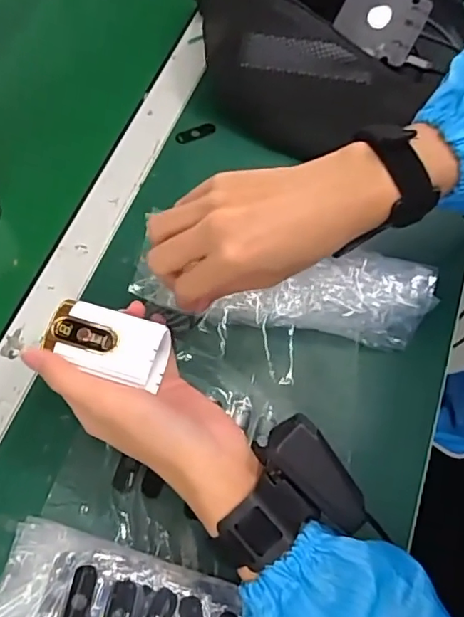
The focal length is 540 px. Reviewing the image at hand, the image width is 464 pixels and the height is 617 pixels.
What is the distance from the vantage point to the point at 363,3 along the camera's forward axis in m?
0.553

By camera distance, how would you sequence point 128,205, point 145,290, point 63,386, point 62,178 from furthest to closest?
point 62,178 → point 128,205 → point 145,290 → point 63,386

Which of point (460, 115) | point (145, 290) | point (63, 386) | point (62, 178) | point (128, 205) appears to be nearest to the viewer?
point (63, 386)

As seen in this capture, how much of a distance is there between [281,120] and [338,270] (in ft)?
0.623

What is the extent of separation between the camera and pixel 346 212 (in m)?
0.357

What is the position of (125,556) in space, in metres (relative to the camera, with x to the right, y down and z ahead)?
(-0.070, 0.159, 0.339)

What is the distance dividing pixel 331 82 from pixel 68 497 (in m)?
0.425

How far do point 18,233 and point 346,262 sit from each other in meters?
0.314

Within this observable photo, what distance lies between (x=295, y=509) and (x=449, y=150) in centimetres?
23.9

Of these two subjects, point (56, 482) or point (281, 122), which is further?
point (281, 122)

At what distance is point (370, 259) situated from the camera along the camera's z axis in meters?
0.438

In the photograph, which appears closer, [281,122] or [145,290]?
[145,290]

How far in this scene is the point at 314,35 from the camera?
0.517m

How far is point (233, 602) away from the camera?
335 mm

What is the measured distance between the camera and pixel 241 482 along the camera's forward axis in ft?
1.053

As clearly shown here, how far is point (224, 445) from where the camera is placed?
335 mm

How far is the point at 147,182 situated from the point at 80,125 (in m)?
0.156

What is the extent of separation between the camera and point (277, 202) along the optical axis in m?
0.352

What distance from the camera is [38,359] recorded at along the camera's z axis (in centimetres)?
32.4

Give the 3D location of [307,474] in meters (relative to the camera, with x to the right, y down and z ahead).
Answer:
(0.042, 0.097, 0.324)

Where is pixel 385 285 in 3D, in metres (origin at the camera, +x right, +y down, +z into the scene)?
(0.112, -0.017, 0.429)

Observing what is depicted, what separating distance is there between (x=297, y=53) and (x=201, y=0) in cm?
16.6

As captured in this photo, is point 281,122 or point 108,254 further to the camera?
point 281,122
